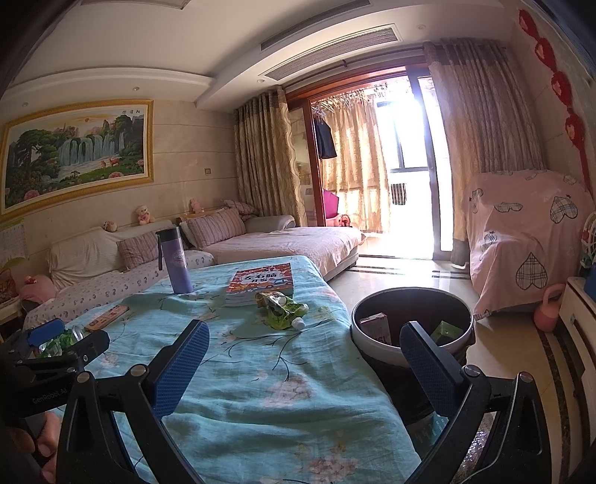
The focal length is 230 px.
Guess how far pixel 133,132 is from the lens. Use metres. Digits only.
1.8
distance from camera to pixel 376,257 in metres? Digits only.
2.4
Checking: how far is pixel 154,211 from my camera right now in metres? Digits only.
2.2
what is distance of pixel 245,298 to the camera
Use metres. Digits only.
0.5
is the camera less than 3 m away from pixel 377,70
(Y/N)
Y
